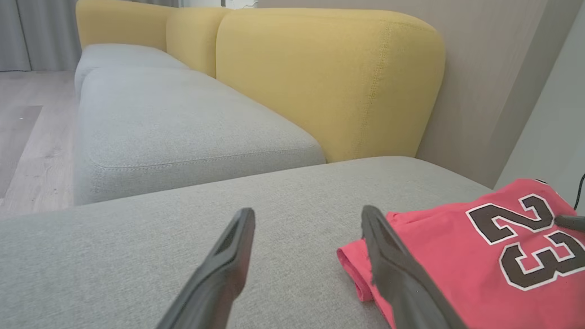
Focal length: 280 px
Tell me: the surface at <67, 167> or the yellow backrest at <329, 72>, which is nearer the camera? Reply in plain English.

Closer: the yellow backrest at <329, 72>

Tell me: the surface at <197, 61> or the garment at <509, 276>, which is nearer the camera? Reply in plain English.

Closer: the garment at <509, 276>

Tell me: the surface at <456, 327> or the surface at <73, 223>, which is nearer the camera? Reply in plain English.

Closer: the surface at <456, 327>

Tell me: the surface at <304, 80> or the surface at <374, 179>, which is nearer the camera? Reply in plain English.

Closer: the surface at <374, 179>

